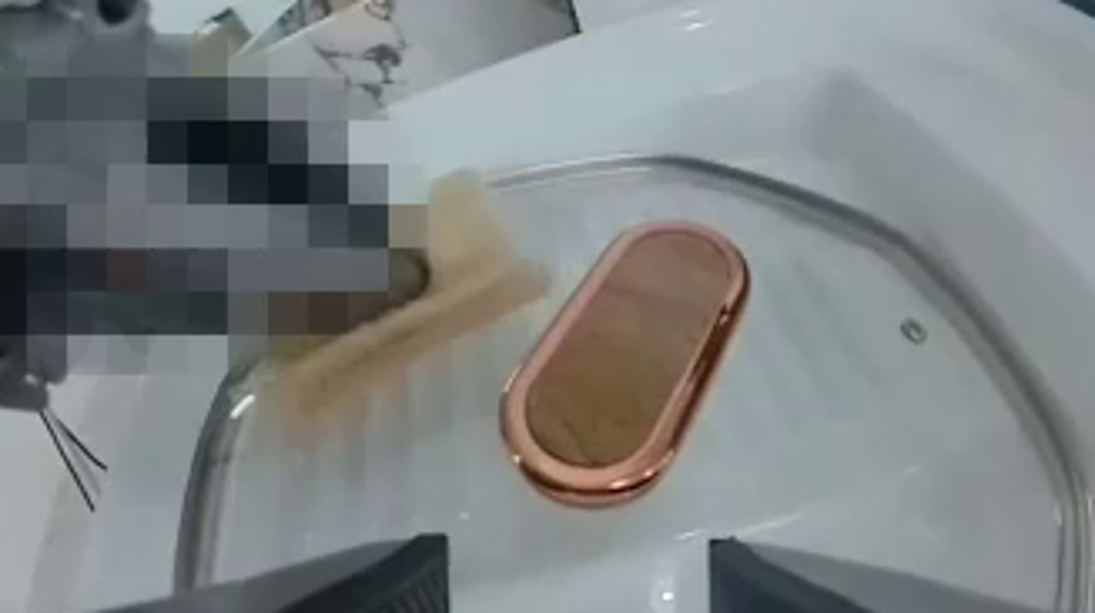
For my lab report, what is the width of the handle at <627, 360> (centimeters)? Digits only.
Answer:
3.5
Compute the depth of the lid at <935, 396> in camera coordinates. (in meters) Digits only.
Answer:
0.166
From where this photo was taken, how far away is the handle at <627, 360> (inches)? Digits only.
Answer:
4.1
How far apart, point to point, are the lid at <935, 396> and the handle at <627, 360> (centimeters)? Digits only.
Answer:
14.3
